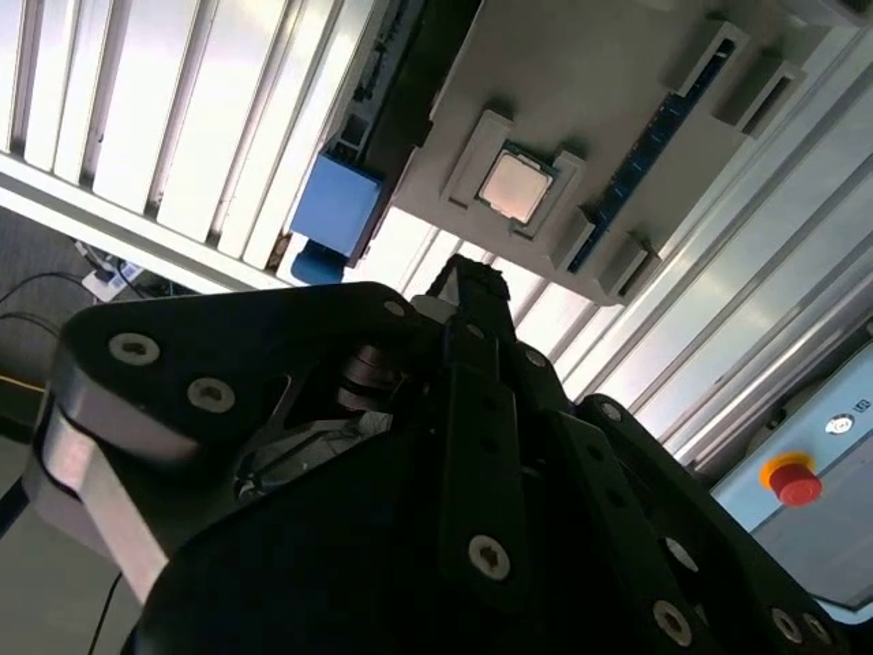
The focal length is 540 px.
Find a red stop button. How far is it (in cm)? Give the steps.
Pixel: (795, 485)
Edge pixels: (778, 469), (811, 501)
Span in pixels = sqrt((811 - 778)^2 + (501 - 469)^2) = 46 px
True span ≈ 3.0 cm
Depth = focal length * true span / span in pixels = 540 * 3.0 / 46 = 35.2 cm
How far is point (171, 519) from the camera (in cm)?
6.6
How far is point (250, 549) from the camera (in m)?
0.06
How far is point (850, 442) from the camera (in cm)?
37.0
